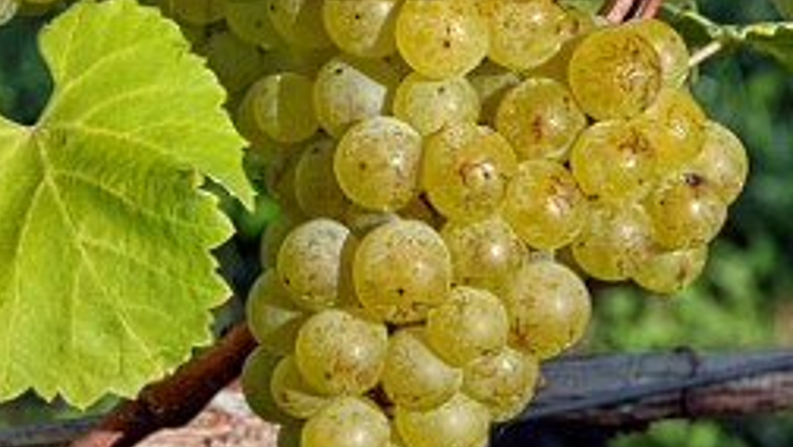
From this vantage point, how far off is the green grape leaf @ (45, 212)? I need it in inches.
From the lens, the green grape leaf @ (45, 212) is about 21.4 inches away.
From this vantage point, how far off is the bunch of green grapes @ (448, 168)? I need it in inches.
From the lens, the bunch of green grapes @ (448, 168) is about 19.9 inches away.
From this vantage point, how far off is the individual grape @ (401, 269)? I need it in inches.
From the lens, the individual grape @ (401, 269) is about 19.9 inches away.
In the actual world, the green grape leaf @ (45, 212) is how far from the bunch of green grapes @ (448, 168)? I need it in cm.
The estimated distance from the bunch of green grapes @ (448, 168) to the green grape leaf @ (45, 212) is 6.9 centimetres.
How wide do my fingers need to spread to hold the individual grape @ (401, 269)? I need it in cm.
To fit around the individual grape @ (401, 269), the fingers should spread 1.4 centimetres.
